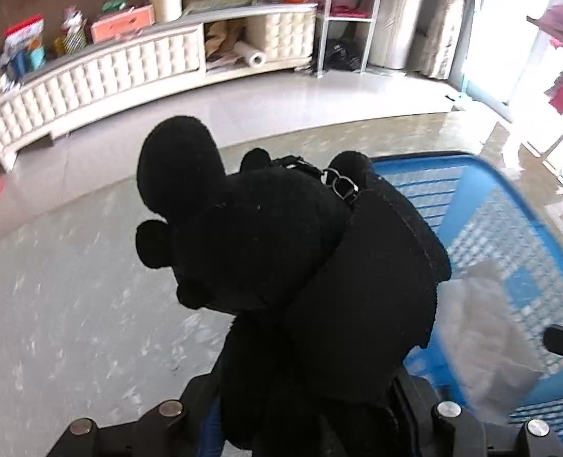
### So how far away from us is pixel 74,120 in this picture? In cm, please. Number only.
122.3

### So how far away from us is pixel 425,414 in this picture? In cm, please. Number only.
6.8

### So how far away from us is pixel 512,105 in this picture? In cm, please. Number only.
147.9

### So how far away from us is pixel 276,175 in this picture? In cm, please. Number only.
8.6

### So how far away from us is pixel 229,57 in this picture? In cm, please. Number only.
150.1

